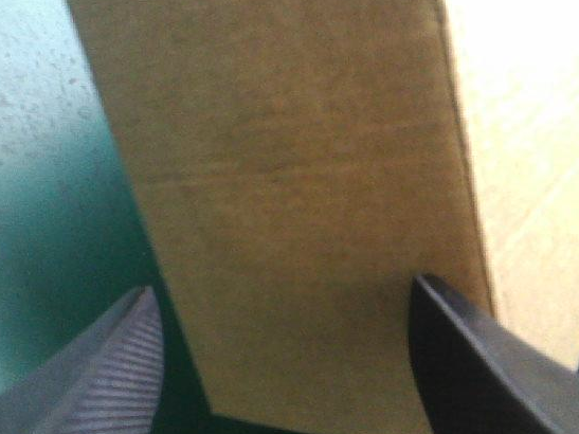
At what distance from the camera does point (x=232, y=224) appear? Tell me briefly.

Roughly 14.4 centimetres.

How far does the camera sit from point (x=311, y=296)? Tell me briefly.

Estimated at 14.1 centimetres.

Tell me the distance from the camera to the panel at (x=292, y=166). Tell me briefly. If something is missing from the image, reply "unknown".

12.7 centimetres.

